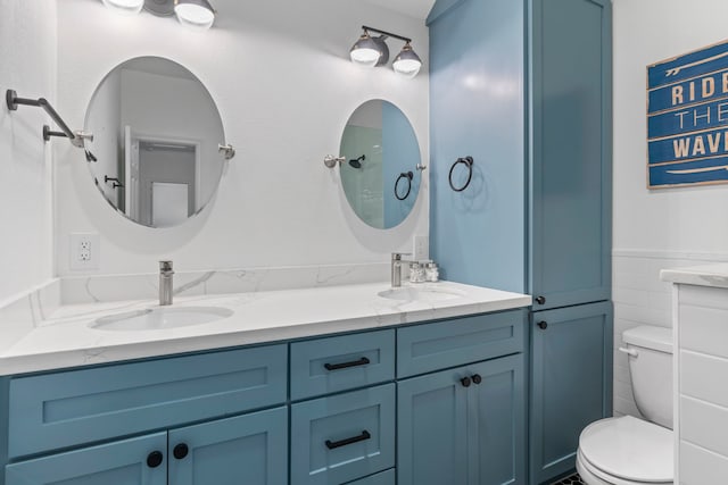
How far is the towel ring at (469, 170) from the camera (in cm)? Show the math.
Edges: (462, 156), (458, 192)
Physical size ≈ 17.8 cm
Size in the image = sqrt((462 - 458)^2 + (192 - 156)^2) = 36 px
Focal length ≈ 380 px
Depth = focal length * physical size / size in the image = 380 * 17.8 / 36 = 187.9 cm
